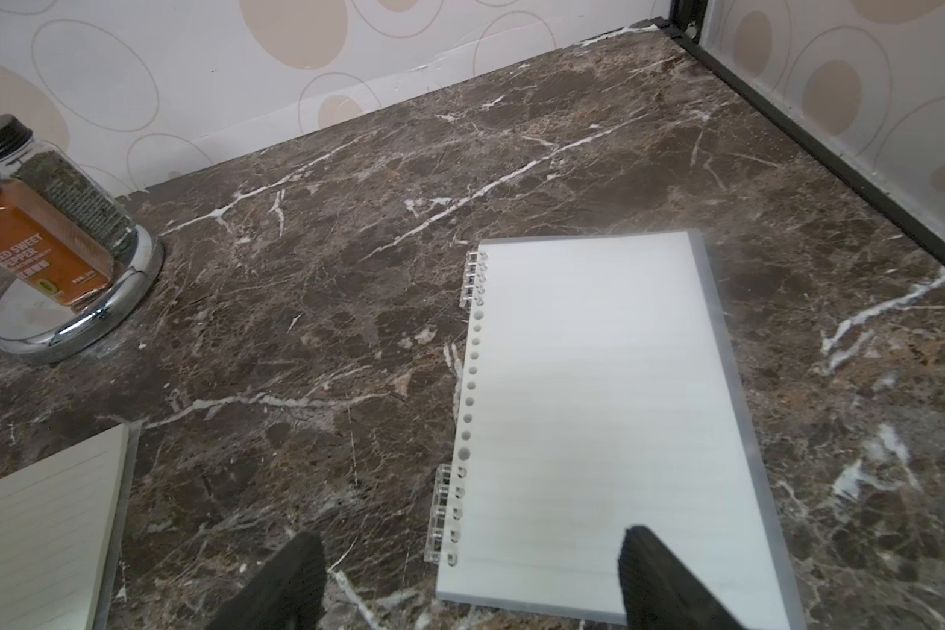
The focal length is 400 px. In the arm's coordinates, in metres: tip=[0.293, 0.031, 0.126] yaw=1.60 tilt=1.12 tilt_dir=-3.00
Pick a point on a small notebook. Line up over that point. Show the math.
Small notebook: at (2, 555)
Going straight down, the gripper lands at: (528, 596)
Gap right in the image ≈ -0.324 m
Gap up in the image ≈ 0.020 m
Image right, in the arm's axes = (cos(yaw), sin(yaw)) = (cos(1.60), sin(1.60)) = (-0.029, 1.000)
Image up, in the arm's axes = (-sin(yaw), cos(yaw)) = (-1.000, -0.029)
Move = gap right × image right + gap up × image up = -0.324 × (-0.029, 1.000) + 0.020 × (-1.000, -0.029) = (-0.011, -0.325) m
Target = tip + move = (0.293, 0.031) + (-0.011, -0.325) = (0.282, -0.294) m
Length of the move = √((-0.011)² + (-0.325)²) = 0.325 m
Lined up before the move (within 0.02 m)? 0.325 ≥ 0.02, so no
